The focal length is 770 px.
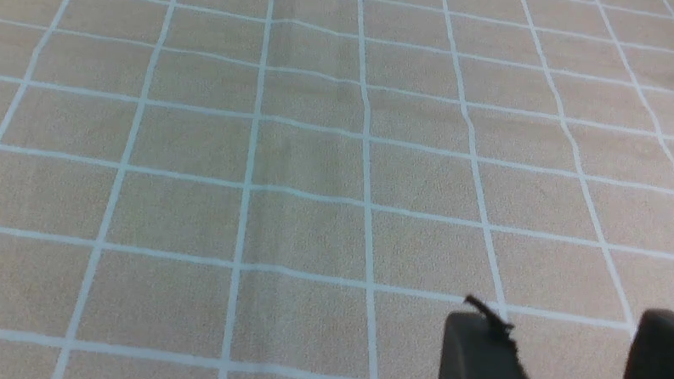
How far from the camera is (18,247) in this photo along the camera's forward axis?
0.247m

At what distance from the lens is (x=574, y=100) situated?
15.82 inches

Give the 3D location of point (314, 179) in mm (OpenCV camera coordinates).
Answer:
(-9, -4, 310)

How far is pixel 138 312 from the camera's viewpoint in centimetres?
24.2

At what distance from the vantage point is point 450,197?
32.3 cm

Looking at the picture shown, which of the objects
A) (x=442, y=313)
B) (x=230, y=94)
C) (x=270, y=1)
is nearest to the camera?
(x=442, y=313)

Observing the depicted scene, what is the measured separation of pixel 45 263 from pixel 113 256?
22mm

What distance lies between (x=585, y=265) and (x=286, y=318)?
5.05 inches

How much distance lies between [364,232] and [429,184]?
4.5cm

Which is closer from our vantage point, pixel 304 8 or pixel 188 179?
pixel 188 179

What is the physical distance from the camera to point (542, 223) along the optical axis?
32.7cm

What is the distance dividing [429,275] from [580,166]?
11.4 cm

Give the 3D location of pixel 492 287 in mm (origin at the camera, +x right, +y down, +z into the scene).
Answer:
(57, 36, 292)

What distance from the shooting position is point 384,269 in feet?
0.933

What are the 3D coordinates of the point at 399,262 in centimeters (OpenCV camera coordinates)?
(2.3, 2.7, 28.8)

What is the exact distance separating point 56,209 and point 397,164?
14.2cm

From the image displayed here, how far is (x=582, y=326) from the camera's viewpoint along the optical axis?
0.951 ft

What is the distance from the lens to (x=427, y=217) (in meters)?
0.310

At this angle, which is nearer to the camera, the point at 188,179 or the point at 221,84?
the point at 188,179

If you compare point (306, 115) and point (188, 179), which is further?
point (306, 115)

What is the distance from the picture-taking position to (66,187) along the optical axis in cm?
27.1

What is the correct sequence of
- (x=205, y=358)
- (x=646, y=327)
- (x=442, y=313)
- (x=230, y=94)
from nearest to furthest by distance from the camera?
(x=646, y=327), (x=205, y=358), (x=442, y=313), (x=230, y=94)

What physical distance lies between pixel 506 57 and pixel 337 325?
216mm
